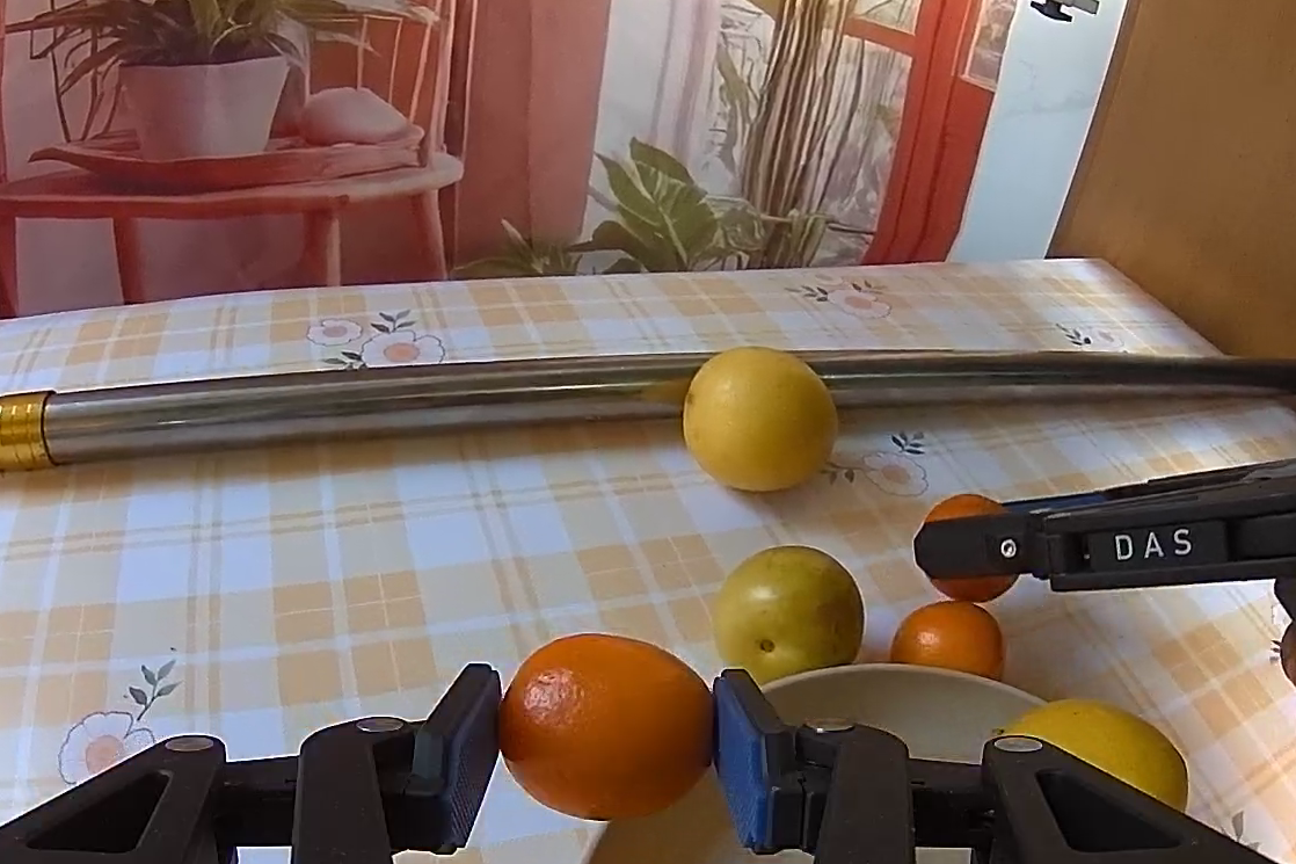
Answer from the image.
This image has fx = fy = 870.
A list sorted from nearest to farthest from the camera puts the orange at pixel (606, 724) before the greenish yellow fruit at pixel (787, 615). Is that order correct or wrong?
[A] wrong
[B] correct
[B]
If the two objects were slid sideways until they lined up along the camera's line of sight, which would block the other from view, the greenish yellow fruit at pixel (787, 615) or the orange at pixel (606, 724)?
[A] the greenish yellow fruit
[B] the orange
[B]
